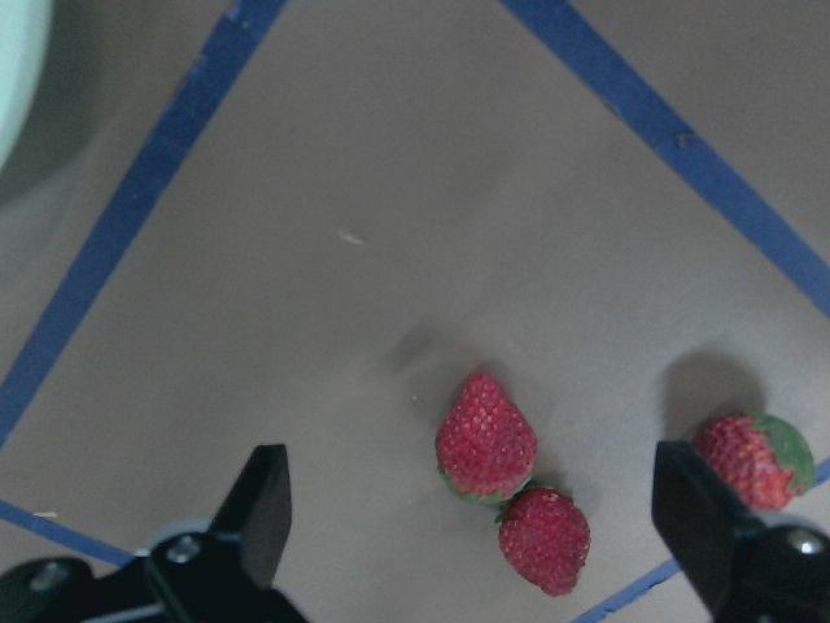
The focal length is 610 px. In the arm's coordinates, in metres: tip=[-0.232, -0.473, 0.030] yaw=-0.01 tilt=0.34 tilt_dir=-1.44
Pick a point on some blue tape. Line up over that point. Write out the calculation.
Blue tape: pixel (243, 26)
Spot straight below the gripper: (460, 394)
Error right in the image ≈ -0.050 m
Error up in the image ≈ 0.101 m
Image right, in the arm's axes = (cos(yaw), sin(yaw)) = (cos(-0.01), sin(-0.01)) = (1.000, -0.010)
Image up, in the arm's axes = (-sin(yaw), cos(yaw)) = (0.010, 1.000)
Move = error right · image right + error up · image up = -0.050 · (1.000, -0.010) + 0.101 · (0.010, 1.000) = (-0.049, 0.102) m
Goal = tip + move = (-0.232, -0.473) + (-0.049, 0.102) = (-0.281, -0.371) m
Length of the move = √((-0.049)² + 0.102²) = 0.113 m
Lined up already (within 0.02 m)? 0.113 ≥ 0.02, so no
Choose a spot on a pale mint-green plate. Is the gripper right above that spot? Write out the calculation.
Pale mint-green plate: pixel (16, 35)
Spot straight below the gripper: (460, 394)
Error right in the image ≈ -0.090 m
Error up in the image ≈ 0.102 m
Image right, in the arm's axes = (cos(yaw), sin(yaw)) = (cos(-0.01), sin(-0.01)) = (1.000, -0.010)
Image up, in the arm's axes = (-sin(yaw), cos(yaw)) = (0.010, 1.000)
Move = error right · image right + error up · image up = -0.090 · (1.000, -0.010) + 0.102 · (0.010, 1.000) = (-0.089, 0.103) m
Goal = tip + move = (-0.232, -0.473) + (-0.089, 0.103) = (-0.321, -0.370) m
Length of the move = √((-0.089)² + 0.103²) = 0.136 m
Lined up (within 0.02 m)? 0.136 ≥ 0.02, so no
